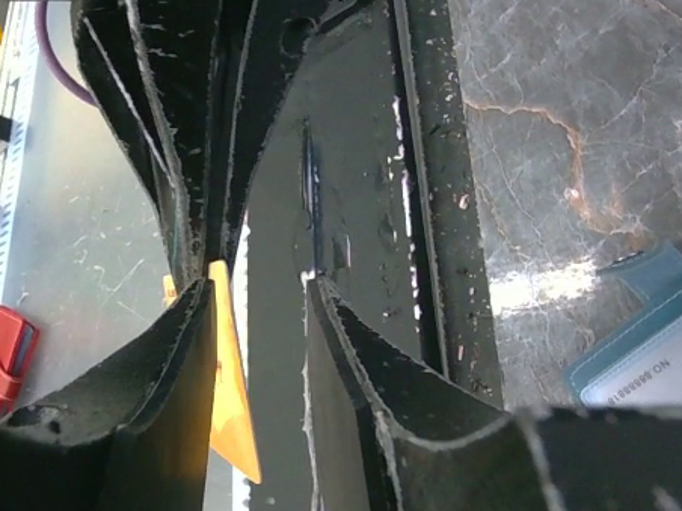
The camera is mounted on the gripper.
[request] Would you say the spot at pixel (367, 278) or the spot at pixel (622, 149) is farther from the camera? Reply in plain English.
[reply] The spot at pixel (367, 278) is the more distant one.
[request] Range to the spot at pixel (297, 431)? No need to be exact. Reply in plain English.
[reply] I'd estimate 34 centimeters.
[request] Estimate the camera's range to the spot at pixel (545, 361). No need to be exact. Reply in plain English.
[reply] Roughly 28 centimeters from the viewpoint.
[request] What's the camera's distance to the spot at pixel (11, 55)? No need to be exact. Reply in plain English.
[reply] Around 77 centimeters.
[request] How far back from the lens is the spot at pixel (328, 149)? No need to be exact. Reply in plain English.
[reply] 38 centimeters, roughly.
[request] Where along the depth axis is the spot at pixel (49, 151), counting from the camera? No need to be exact. Reply in plain English.
[reply] About 62 centimeters.
